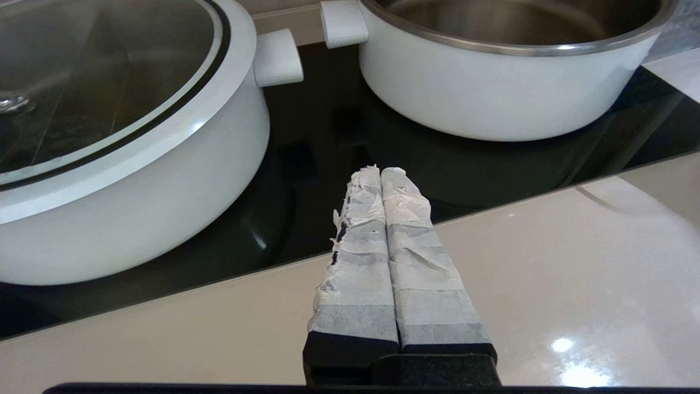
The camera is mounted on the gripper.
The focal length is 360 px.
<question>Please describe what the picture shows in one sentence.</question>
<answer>Two white pots, the left one covered with a glass lid and the right one open, stand on a black cooktop set in a pale countertop, with the tape-wrapped fingers of a gripper in the foreground.</answer>
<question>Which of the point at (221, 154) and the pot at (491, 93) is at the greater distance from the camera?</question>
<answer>The pot at (491, 93).</answer>
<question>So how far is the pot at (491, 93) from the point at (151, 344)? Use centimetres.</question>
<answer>Best guess: 35.5 cm.</answer>
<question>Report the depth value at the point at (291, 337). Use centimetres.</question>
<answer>Roughly 26.5 cm from the viewpoint.</answer>
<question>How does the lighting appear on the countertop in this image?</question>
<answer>Bright light reflects off the glossy countertop, producing glare at the lower right.</answer>
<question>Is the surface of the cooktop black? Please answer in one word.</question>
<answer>Yes</answer>
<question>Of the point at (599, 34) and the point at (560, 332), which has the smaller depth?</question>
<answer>The point at (560, 332).</answer>
